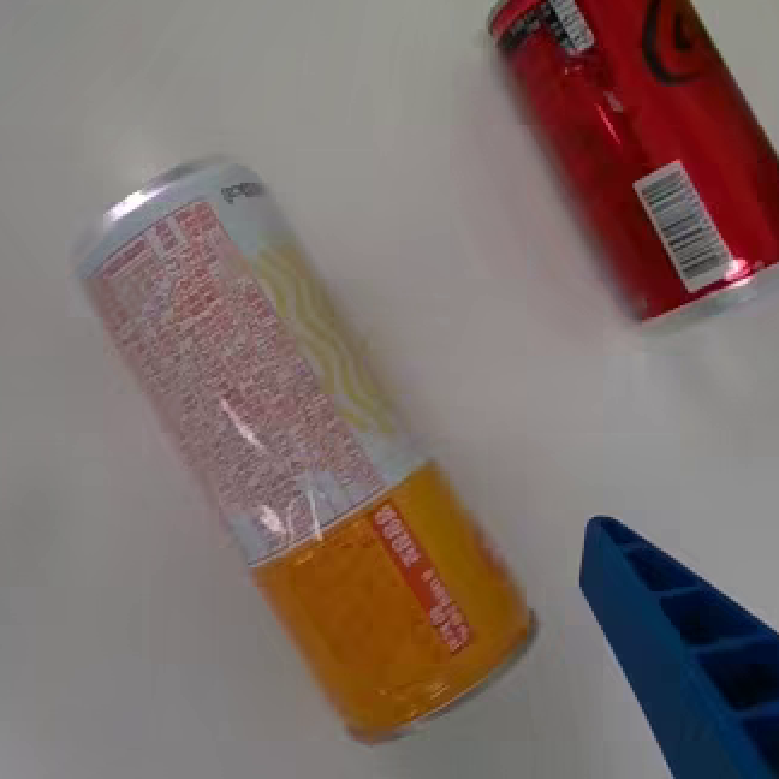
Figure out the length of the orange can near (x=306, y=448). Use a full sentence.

In the real world, the longest dimension of the orange can near (x=306, y=448) is about 13.0 cm.

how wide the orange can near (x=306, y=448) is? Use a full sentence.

Measured across, the orange can near (x=306, y=448) comes to 4.7 cm.

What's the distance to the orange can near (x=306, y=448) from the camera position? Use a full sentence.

The orange can near (x=306, y=448) lies at roughly 20.4 cm from the camera.

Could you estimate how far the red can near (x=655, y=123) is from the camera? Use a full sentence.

In camera coordinates, the red can near (x=655, y=123) has a depth of 24.5 cm.

